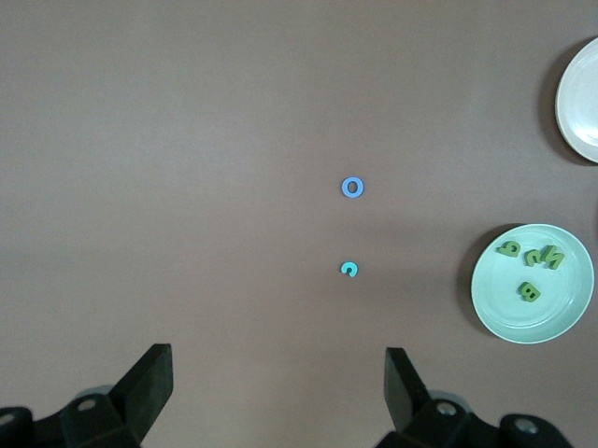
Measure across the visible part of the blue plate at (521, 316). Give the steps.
Actual span ~ 19.7 cm
Edge pixels: (532, 224), (532, 343)
Span in pixels = 343 - 224 = 119 px
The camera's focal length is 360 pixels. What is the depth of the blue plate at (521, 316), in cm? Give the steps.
Depth = focal length * actual span / span in pixels = 360 * 19.7 / 119 = 59.6 cm
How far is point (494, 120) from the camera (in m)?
0.57
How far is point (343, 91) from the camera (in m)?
0.56
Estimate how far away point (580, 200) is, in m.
0.59
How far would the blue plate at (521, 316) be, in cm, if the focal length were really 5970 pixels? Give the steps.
Depth = focal length * actual span / span in pixels = 5970 * 19.7 / 119 = 988.3 cm
